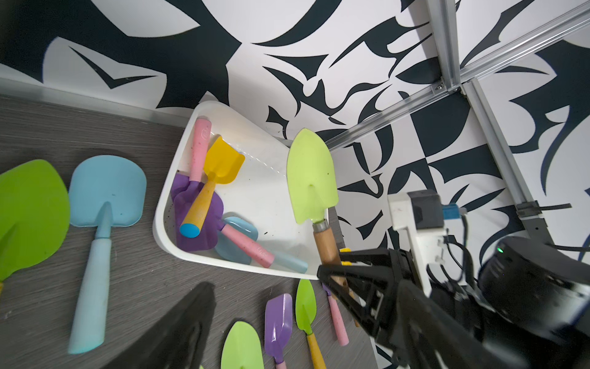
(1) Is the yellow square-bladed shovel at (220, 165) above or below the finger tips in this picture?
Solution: Above.
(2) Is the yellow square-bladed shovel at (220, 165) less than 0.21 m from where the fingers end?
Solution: No.
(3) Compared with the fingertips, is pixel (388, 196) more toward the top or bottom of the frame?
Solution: Top.
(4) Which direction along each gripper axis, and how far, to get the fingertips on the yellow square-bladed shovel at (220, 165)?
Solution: Left 0.149 m, down 0.066 m and forward 0.288 m.
